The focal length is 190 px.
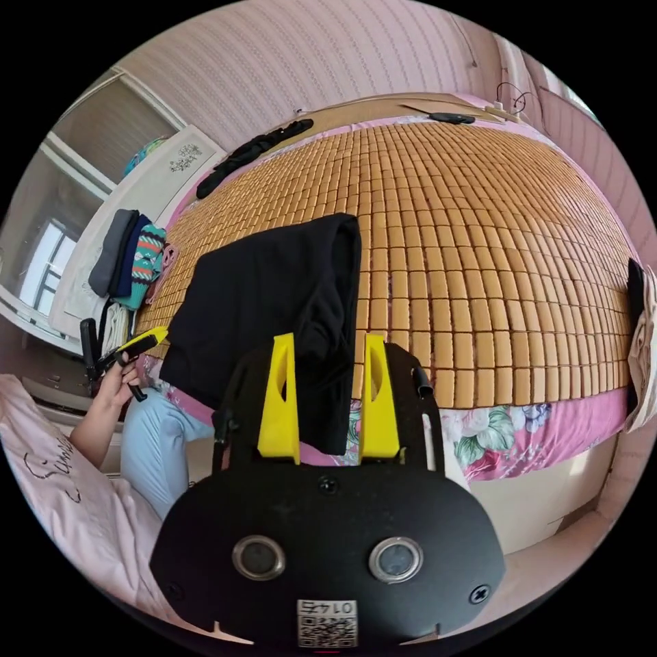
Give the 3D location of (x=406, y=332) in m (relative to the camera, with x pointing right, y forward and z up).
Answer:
(0.075, 0.178, 0.002)

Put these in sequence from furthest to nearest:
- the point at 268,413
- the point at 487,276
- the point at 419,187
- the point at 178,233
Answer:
1. the point at 178,233
2. the point at 419,187
3. the point at 487,276
4. the point at 268,413

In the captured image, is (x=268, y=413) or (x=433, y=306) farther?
(x=433, y=306)

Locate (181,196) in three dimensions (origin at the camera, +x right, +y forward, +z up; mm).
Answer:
(-970, 828, 905)

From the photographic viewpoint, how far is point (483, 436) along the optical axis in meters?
0.125

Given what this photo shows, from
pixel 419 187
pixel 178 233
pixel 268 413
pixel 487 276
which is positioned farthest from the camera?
pixel 178 233

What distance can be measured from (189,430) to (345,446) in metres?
0.485

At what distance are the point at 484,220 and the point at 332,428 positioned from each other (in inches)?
12.27

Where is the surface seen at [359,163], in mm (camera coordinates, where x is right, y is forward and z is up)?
(64, 303, 358)

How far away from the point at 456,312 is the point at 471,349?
0.128 ft

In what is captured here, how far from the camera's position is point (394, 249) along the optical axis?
0.209 m

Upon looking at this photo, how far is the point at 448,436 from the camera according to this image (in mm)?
139

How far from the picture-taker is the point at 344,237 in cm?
22.9

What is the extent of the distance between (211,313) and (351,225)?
0.832ft

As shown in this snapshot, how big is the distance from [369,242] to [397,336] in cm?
12.7

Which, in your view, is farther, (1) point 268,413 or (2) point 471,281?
(2) point 471,281

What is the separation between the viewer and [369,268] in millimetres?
213

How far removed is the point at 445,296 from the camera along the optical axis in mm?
172

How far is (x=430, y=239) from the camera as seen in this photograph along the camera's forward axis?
0.196 meters

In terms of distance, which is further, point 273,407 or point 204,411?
point 204,411

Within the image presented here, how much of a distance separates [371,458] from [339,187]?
1.289 ft

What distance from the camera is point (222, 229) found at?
0.415 metres

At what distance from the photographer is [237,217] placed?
40.5 centimetres
